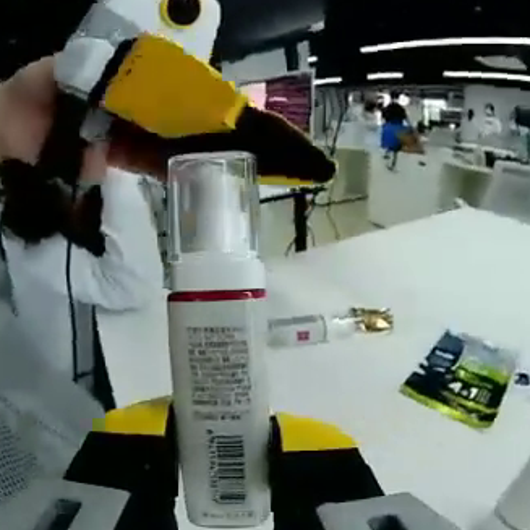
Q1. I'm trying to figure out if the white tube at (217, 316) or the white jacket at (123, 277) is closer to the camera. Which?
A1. The white tube

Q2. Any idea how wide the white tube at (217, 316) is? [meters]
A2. About 0.026 meters

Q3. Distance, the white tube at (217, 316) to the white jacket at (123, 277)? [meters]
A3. About 0.462 meters

